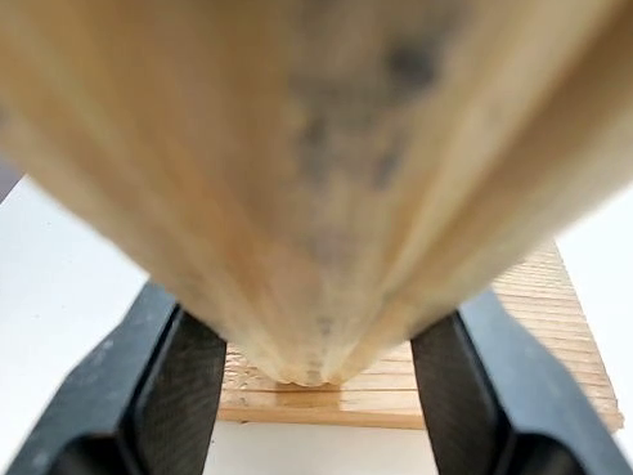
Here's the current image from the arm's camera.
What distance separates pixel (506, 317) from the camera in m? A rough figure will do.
0.07
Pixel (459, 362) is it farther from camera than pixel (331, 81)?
Yes.
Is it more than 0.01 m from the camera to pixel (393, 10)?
Yes.
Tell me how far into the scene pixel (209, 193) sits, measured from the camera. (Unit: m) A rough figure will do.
0.04
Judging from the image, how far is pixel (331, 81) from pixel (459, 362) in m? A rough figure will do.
0.05
